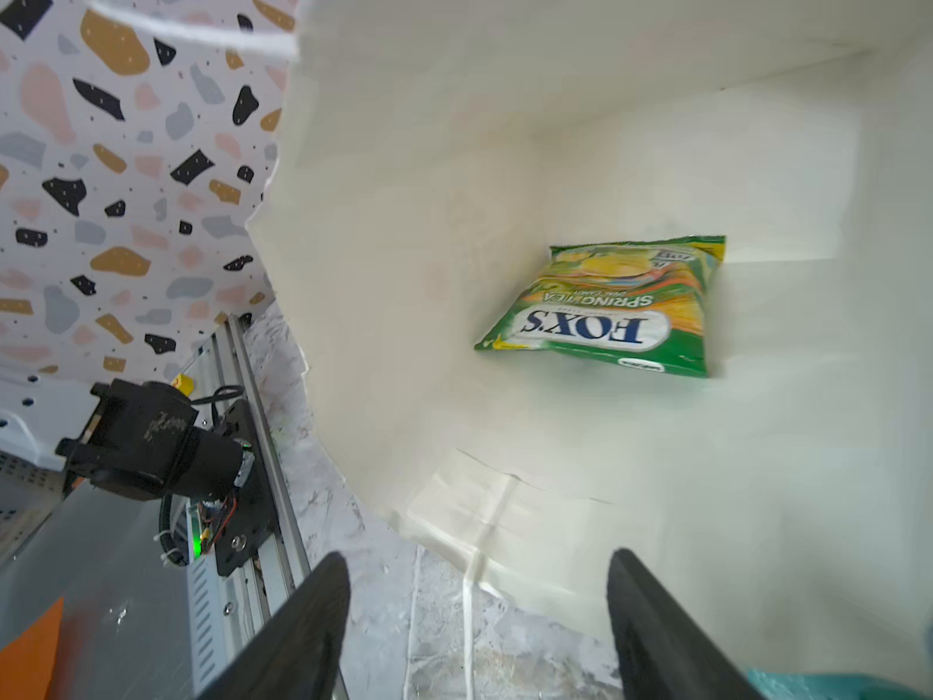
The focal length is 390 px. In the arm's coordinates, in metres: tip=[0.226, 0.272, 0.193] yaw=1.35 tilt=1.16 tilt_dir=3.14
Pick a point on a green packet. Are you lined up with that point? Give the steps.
Green packet: pixel (613, 304)
Where the gripper would land, going straight down: (566, 605)
Error right in the picture ≈ 0.040 m
Error up in the picture ≈ 0.148 m
Picture right, in the arm's axes = (cos(yaw), sin(yaw)) = (cos(1.35), sin(1.35)) = (0.219, 0.976)
Picture up, in the arm's axes = (-sin(yaw), cos(yaw)) = (-0.976, 0.219)
Move = error right · picture right + error up · picture up = 0.040 · (0.219, 0.976) + 0.148 · (-0.976, 0.219) = (-0.136, 0.071) m
New position = tip + move = (0.226, 0.272) + (-0.136, 0.071) = (0.090, 0.343) m
Distance to move = √((-0.136)² + 0.071²) = 0.153 m
Lined up (within 0.02 m)? 0.153 ≥ 0.02, so no
